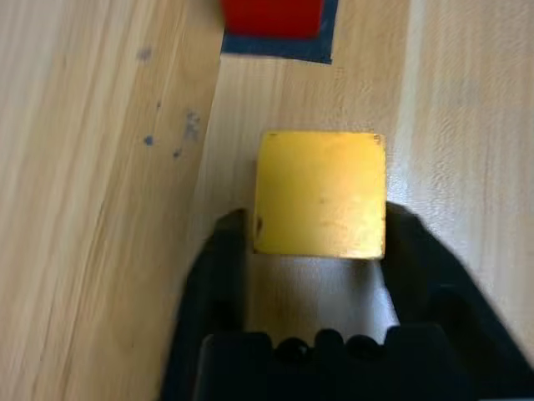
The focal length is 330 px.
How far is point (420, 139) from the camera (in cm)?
14.6
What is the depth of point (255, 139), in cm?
15.1
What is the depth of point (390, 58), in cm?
15.2
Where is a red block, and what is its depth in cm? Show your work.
Location: (268, 18)
Endpoints: (225, 19), (319, 19)
Apparent span = 319 − 225 = 94 px
Physical span ≈ 4.3 cm
Depth = focal length × physical span ÷ apparent span = 330 × 4.3 ÷ 94 = 15.1 cm
